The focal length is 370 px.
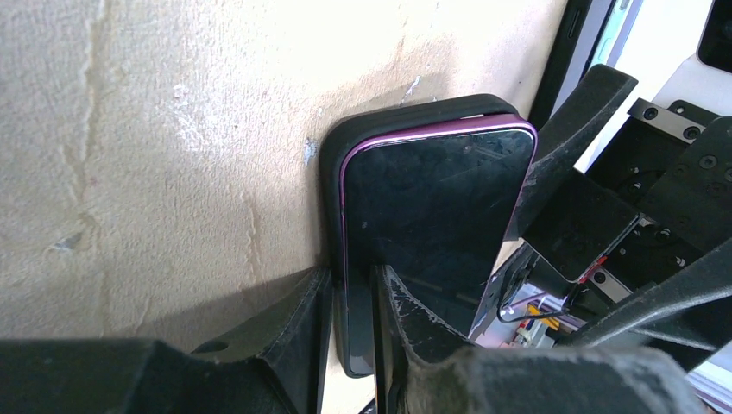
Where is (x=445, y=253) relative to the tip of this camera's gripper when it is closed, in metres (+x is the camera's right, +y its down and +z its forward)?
(0.039, -0.007, 0.008)

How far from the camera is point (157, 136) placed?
0.078m

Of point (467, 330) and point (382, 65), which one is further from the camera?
point (467, 330)

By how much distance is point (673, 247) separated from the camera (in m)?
0.177

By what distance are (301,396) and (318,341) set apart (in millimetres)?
26

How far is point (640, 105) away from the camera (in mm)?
185

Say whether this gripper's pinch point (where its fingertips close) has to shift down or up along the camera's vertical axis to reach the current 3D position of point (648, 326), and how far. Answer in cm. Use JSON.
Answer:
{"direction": "down", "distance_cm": 1.9}

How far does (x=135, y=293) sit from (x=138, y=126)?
0.139ft

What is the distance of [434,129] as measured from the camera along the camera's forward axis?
0.121 metres

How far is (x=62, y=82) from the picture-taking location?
0.063m

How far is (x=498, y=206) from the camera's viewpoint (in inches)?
5.92

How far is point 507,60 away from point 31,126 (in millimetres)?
203

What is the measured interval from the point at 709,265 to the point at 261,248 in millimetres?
157

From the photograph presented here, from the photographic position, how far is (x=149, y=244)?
88 millimetres

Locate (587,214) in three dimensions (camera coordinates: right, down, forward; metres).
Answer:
(0.113, 0.002, 0.193)

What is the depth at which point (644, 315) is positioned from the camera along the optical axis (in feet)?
0.433

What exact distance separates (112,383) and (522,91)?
0.258 m

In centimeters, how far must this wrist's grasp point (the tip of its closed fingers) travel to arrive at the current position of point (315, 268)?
1.9

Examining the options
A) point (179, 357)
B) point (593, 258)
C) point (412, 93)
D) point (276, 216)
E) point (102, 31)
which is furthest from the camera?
point (593, 258)

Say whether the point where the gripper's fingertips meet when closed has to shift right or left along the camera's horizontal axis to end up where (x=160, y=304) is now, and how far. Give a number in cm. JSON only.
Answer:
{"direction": "left", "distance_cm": 4.8}

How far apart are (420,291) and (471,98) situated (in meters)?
0.084

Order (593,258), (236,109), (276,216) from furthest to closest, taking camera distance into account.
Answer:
(593,258)
(276,216)
(236,109)

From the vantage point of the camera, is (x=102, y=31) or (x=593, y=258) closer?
(x=102, y=31)

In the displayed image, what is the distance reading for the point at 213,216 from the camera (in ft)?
0.323

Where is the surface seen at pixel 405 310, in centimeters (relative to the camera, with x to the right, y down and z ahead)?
(0.9, 2.6, 9.5)

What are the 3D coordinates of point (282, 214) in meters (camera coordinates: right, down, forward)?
(-0.028, 0.001, 0.118)
